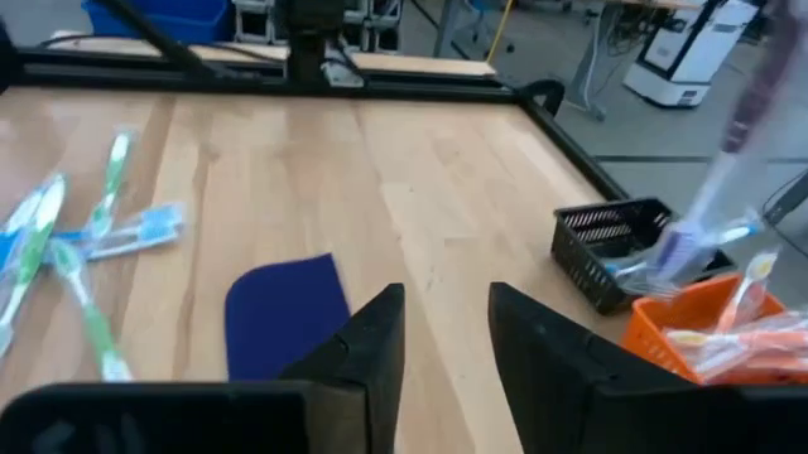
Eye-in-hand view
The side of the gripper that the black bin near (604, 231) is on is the right.
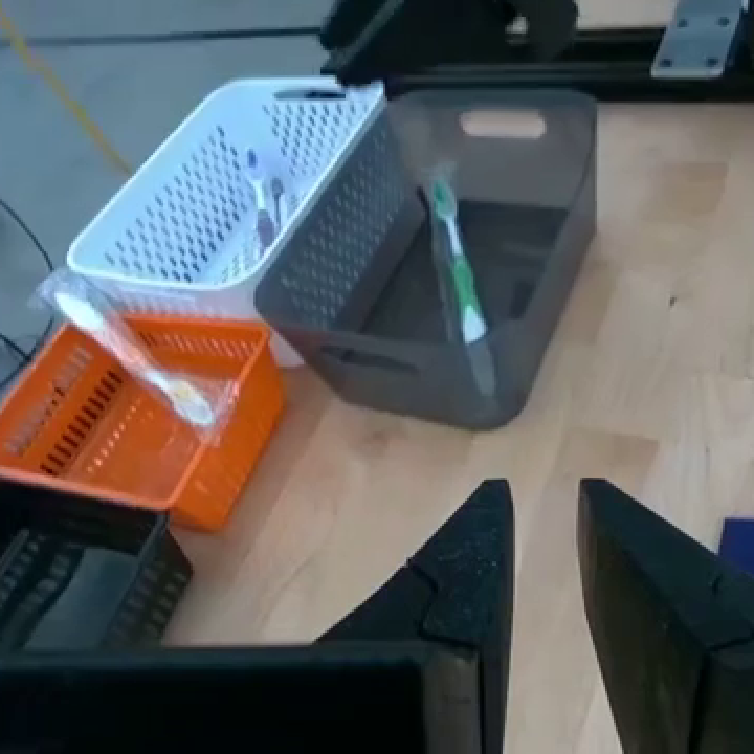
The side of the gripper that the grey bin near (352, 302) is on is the left.
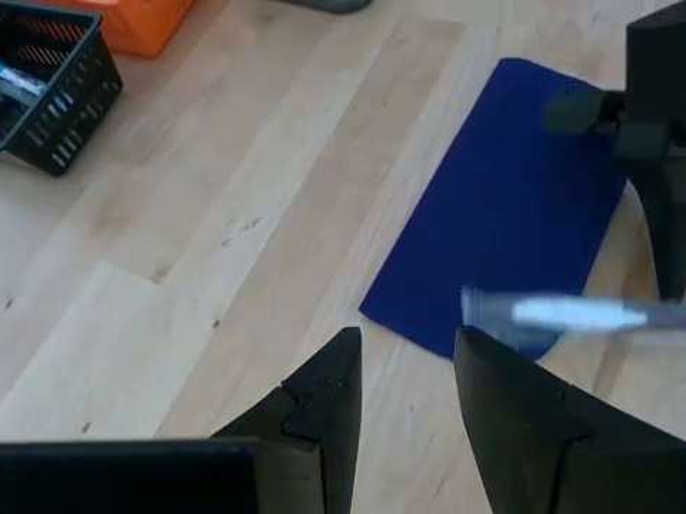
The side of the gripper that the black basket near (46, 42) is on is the left.
